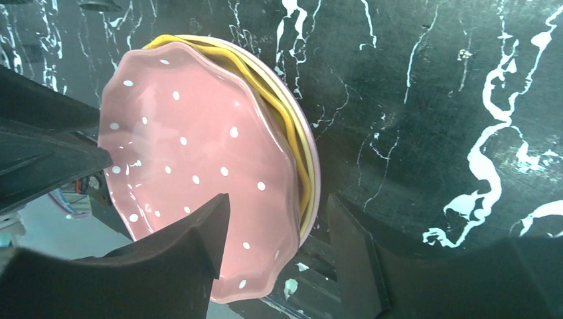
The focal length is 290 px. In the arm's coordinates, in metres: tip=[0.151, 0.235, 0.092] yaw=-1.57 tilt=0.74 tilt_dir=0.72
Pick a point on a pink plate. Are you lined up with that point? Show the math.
Pink plate: pixel (192, 139)
Spot straight below the gripper: (314, 171)
Offset right in the image ~ -0.089 m
Offset up in the image ~ 0.014 m
Image right, in the arm's axes = (cos(yaw), sin(yaw)) = (cos(-1.57), sin(-1.57)) = (0.001, -1.000)
Image up, in the arm's axes = (-sin(yaw), cos(yaw)) = (1.000, 0.001)
Move = offset right * image right + offset up * image up = -0.089 * (0.001, -1.000) + 0.014 * (1.000, 0.001) = (0.014, 0.089) m
Target = tip + move = (0.151, 0.235) + (0.014, 0.089) = (0.165, 0.324) m
Distance to move = sqrt(0.014**2 + 0.089**2) = 0.090 m
Lined up (within 0.02 m)? 0.090 >= 0.02, so no
